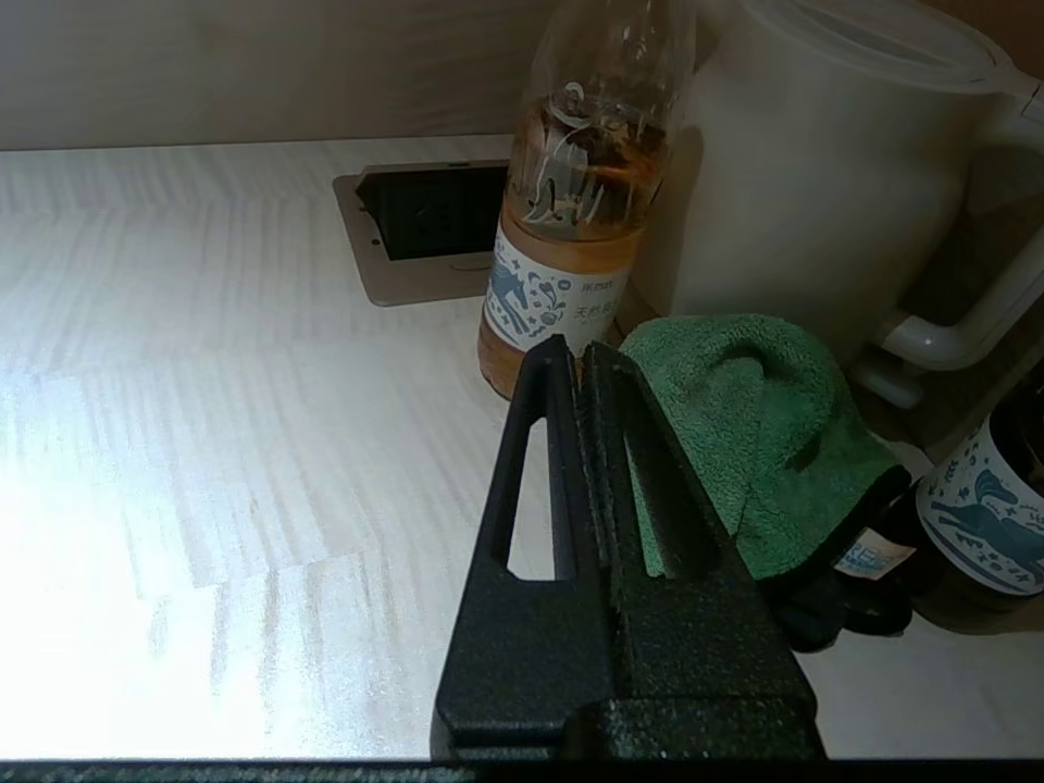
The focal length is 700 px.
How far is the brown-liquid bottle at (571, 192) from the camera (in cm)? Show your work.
True span ≈ 6.2 cm
Edges: (508, 177), (649, 212)
Apparent span = √((649 − 508)² + (212 − 177)²) = 145 px
Distance from the camera = focal length × true span / apparent span = 700 × 6.2 / 145 = 29.9 cm
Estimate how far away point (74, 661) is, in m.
0.246
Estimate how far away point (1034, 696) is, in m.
0.302
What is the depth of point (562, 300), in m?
0.316
